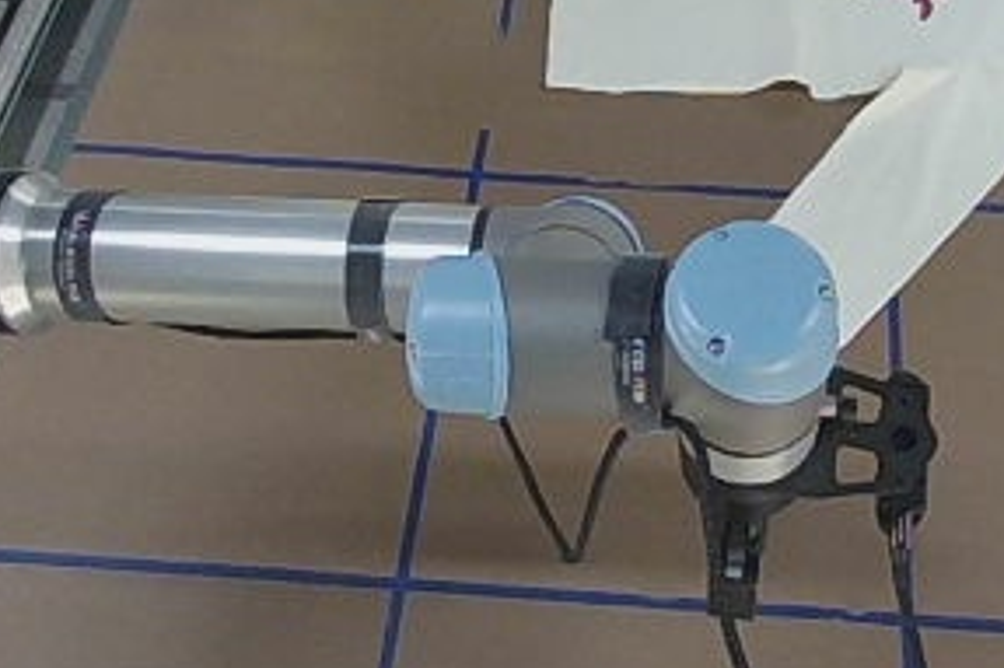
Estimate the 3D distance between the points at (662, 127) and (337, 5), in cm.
38.6
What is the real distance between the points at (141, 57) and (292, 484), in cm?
52.2
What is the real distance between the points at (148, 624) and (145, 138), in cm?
48.8
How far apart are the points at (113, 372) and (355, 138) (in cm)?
31.4
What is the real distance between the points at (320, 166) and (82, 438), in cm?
33.0
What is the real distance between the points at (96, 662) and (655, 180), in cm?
62.9
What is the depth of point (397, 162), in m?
1.259
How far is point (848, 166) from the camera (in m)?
1.258
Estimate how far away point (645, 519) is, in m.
1.050
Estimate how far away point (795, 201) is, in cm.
123.1
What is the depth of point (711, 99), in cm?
130.8
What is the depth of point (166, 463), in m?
1.079
